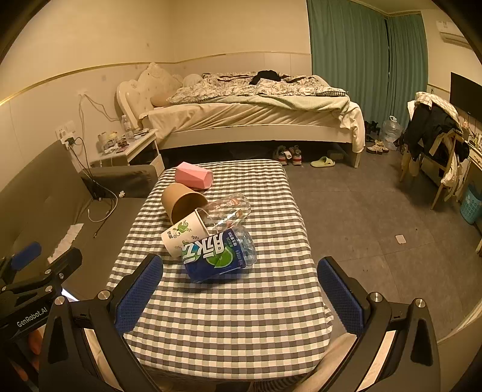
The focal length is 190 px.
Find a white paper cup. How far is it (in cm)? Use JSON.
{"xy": [189, 229], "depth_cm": 30.8}
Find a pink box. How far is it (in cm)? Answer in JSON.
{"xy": [196, 177], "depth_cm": 46.8}
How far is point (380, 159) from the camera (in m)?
1.645
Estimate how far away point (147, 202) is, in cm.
47.1
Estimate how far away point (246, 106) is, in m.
1.295
